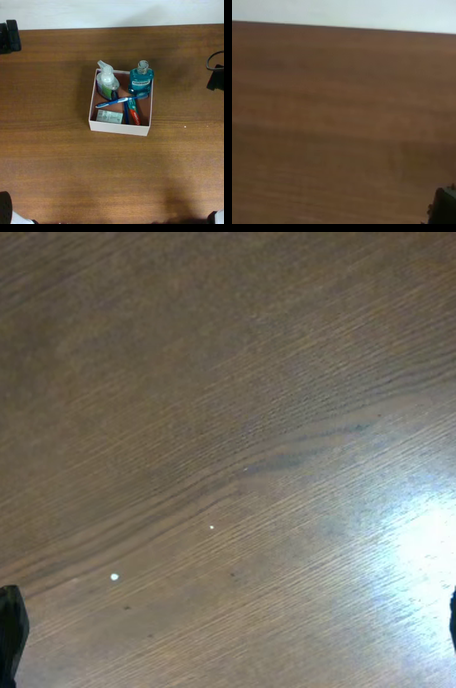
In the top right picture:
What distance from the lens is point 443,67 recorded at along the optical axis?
0.51m

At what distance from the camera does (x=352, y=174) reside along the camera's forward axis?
451 mm

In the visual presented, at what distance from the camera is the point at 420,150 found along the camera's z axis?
0.47 metres

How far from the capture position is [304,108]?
18.68 inches

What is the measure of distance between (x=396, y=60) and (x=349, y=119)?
0.10 metres

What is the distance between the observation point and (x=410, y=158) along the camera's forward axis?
0.47 m

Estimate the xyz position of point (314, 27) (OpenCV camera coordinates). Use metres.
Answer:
(-0.040, -0.115, 0.519)

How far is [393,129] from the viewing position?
0.48 m

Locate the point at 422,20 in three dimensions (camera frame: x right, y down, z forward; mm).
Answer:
(96, -117, 512)

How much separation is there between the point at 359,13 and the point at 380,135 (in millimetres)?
157

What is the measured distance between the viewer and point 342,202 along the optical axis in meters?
0.44

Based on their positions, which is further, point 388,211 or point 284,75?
point 284,75

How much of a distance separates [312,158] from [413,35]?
0.21 metres

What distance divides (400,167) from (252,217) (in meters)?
0.17

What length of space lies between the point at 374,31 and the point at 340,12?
0.06 meters

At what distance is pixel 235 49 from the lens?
496mm

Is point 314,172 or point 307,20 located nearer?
point 314,172

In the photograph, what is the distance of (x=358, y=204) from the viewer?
0.44 metres

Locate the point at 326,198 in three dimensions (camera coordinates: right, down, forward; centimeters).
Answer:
(-2.1, 9.5, 43.8)

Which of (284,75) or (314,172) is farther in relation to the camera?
(284,75)

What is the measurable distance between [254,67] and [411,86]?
19.7 cm
